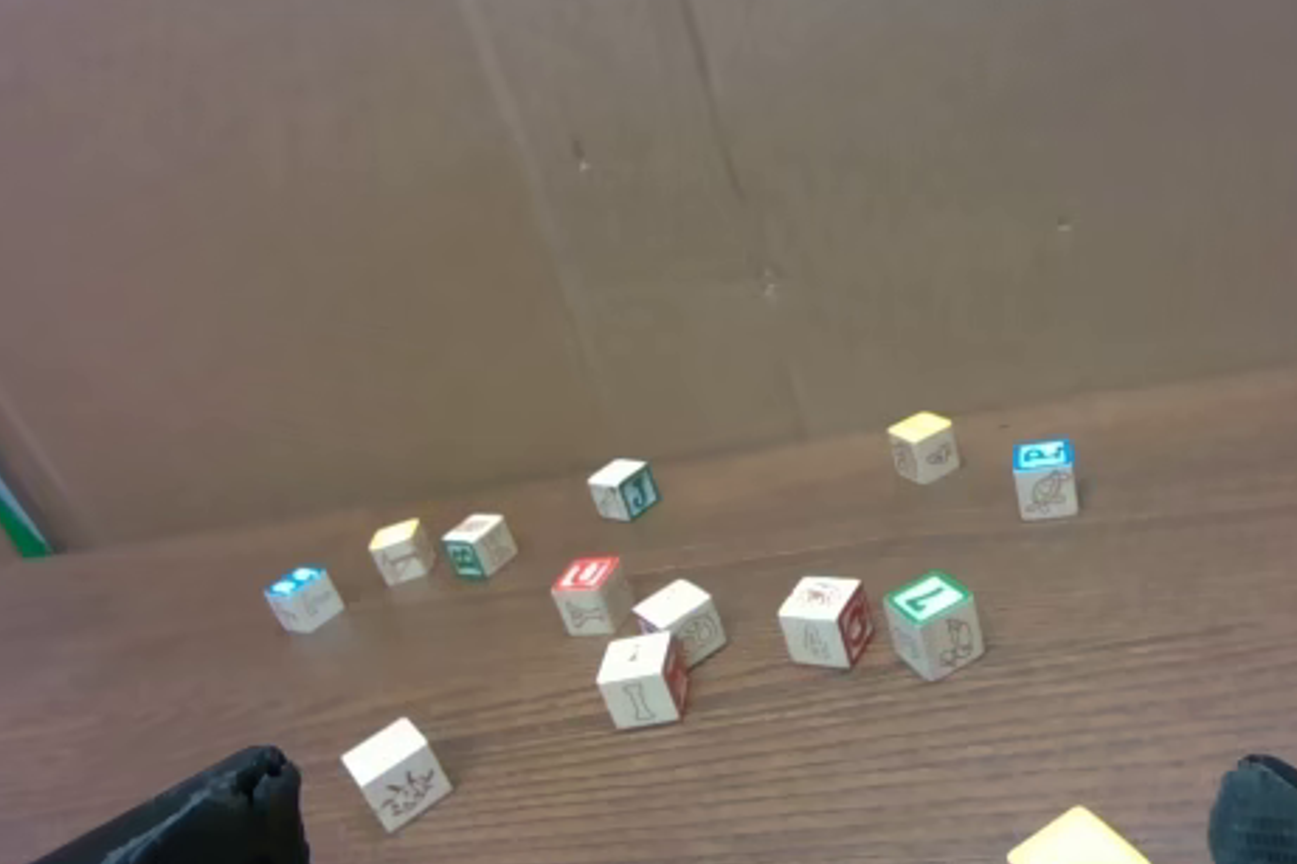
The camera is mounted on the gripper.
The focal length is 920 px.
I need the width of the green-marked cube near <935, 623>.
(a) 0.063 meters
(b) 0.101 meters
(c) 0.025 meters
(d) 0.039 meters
(d) 0.039 meters
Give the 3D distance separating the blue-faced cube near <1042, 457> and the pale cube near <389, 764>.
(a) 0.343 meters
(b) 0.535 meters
(a) 0.343 meters
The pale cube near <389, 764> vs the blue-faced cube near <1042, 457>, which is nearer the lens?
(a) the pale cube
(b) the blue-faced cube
(a) the pale cube
